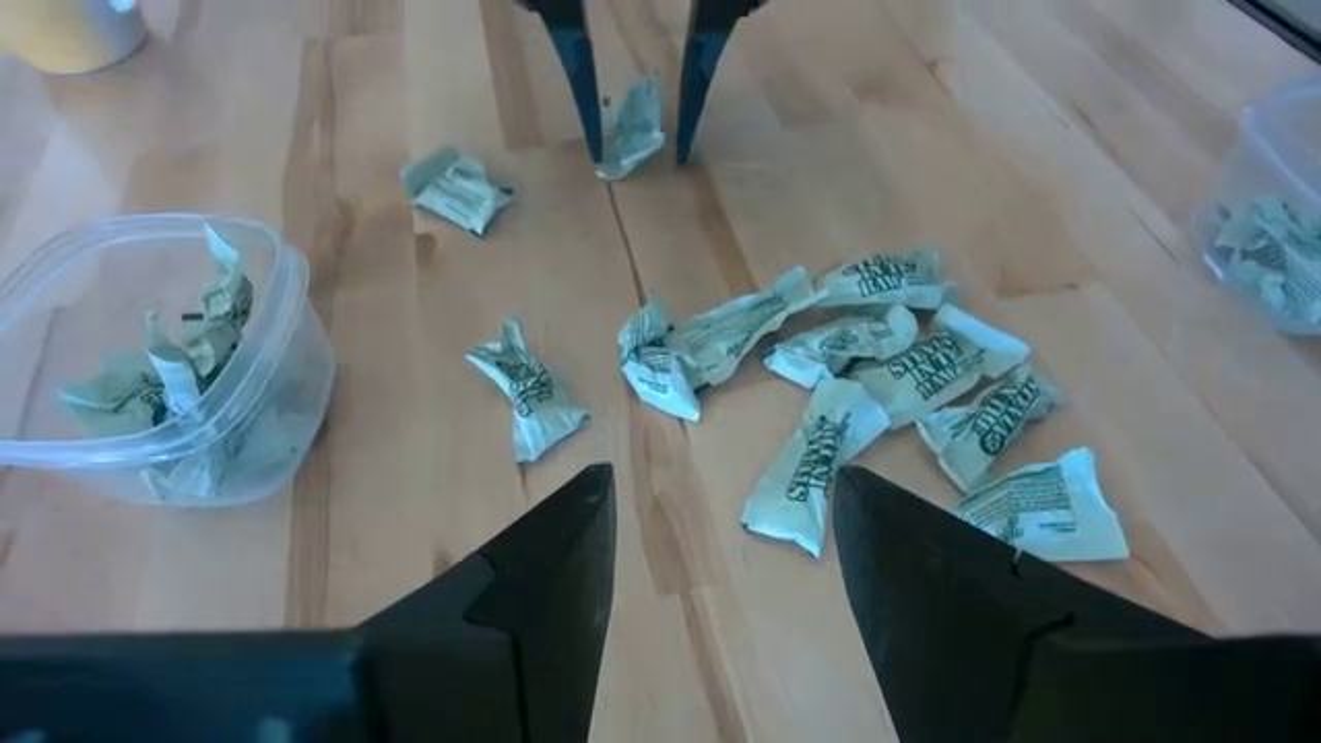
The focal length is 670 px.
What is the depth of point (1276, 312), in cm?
24.2
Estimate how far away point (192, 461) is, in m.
0.200
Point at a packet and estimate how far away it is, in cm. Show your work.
Position in the image: (847, 422)
Endpoints: (778, 538), (859, 385)
Size in pixels = sqrt((859 - 778)**2 + (538 - 385)**2) = 173 px
Actual size ~ 5.7 cm
Depth = focal length * actual size / size in pixels = 670 * 5.7 / 173 = 22.1 cm
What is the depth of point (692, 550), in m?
0.204
